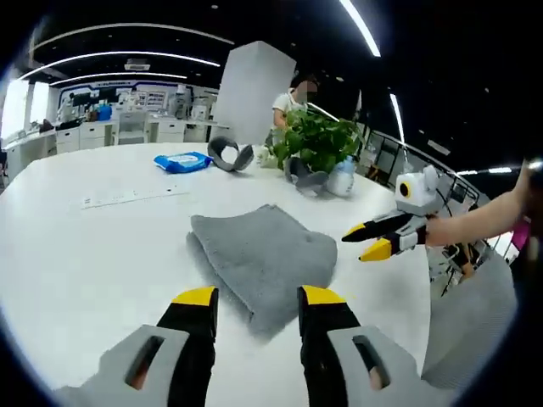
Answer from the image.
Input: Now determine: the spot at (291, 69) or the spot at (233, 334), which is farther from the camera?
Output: The spot at (291, 69)
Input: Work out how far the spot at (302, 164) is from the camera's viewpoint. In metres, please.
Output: 0.63 m
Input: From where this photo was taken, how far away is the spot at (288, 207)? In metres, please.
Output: 0.45 m
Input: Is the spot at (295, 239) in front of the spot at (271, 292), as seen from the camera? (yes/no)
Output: No
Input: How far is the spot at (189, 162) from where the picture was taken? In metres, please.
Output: 0.51 m
